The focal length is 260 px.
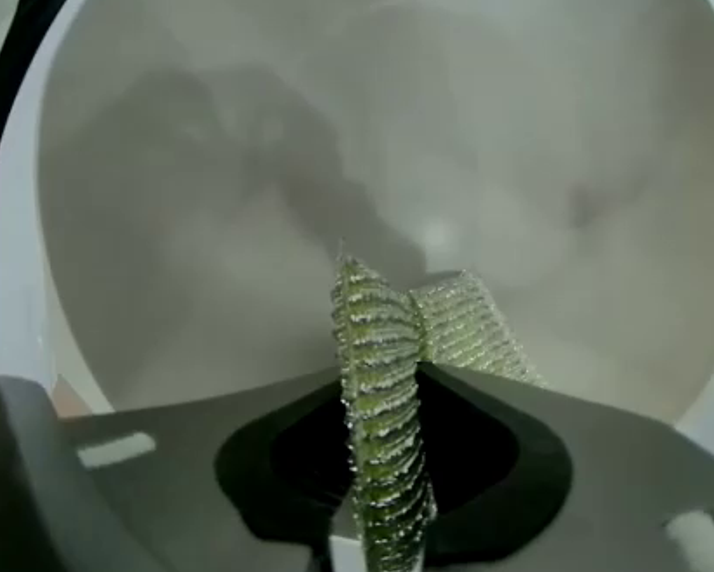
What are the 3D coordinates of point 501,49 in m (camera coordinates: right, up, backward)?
(0.077, 0.129, -0.094)

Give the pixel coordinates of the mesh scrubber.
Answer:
(374, 331)

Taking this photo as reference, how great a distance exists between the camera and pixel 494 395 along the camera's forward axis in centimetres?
7.3

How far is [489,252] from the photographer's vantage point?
12.5 centimetres

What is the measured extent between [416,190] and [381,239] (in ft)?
0.101

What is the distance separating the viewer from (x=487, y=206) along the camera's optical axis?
12.0 cm

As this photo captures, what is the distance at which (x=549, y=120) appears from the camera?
100 mm

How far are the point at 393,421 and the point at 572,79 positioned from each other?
0.641 feet

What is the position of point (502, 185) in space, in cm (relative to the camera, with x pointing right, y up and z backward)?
(7.6, 5.1, -11.5)

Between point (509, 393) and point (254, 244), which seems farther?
point (254, 244)

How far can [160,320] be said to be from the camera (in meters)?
0.139

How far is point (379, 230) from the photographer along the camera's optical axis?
0.130m

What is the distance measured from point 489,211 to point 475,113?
0.176ft

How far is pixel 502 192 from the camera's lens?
0.382 ft

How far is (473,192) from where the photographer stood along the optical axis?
0.392 feet

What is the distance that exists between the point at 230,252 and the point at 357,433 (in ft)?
0.335

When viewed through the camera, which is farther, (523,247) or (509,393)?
(523,247)

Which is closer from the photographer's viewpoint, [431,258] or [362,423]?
[362,423]
